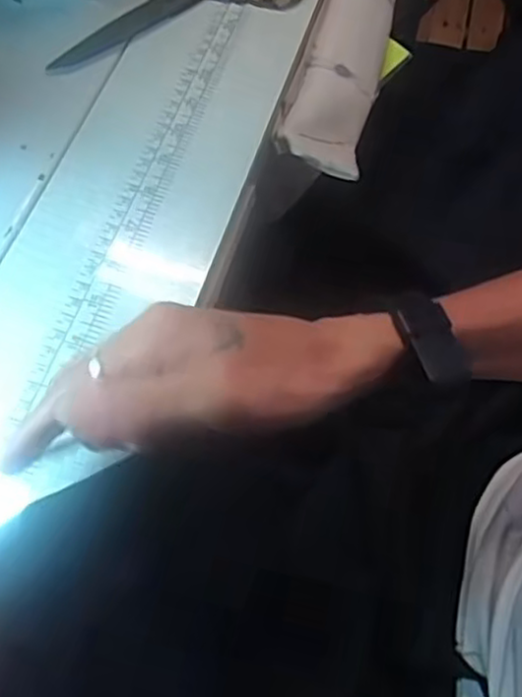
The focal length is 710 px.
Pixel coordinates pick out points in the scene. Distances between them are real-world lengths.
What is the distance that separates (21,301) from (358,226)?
318 mm

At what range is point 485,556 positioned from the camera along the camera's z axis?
19.80 inches

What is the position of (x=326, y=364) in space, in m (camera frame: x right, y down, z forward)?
(0.028, 0.005, 0.306)

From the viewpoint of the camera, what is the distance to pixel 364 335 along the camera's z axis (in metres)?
0.324

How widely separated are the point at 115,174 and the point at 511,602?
0.345 metres

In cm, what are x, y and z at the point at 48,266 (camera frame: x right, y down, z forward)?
(-11.9, -4.8, 40.1)

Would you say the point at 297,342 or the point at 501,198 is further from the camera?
the point at 501,198

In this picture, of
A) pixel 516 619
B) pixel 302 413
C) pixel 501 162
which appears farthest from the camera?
pixel 501 162

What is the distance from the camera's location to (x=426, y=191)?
583mm

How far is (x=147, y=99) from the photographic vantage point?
0.442m

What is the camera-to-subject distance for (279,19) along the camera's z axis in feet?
1.548

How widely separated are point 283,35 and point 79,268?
22.0 cm

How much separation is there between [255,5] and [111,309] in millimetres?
250

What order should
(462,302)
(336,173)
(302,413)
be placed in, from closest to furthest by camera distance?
1. (302,413)
2. (462,302)
3. (336,173)

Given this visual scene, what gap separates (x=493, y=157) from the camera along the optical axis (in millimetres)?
571

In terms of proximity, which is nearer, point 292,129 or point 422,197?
point 292,129

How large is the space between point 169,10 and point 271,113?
114mm

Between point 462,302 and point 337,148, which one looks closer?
point 462,302

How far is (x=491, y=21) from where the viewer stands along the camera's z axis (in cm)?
90.2

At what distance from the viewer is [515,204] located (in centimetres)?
58.6

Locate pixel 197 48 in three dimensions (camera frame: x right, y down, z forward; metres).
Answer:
(-0.044, -0.207, 0.462)

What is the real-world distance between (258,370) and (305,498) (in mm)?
278

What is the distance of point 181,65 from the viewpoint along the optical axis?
1.498ft
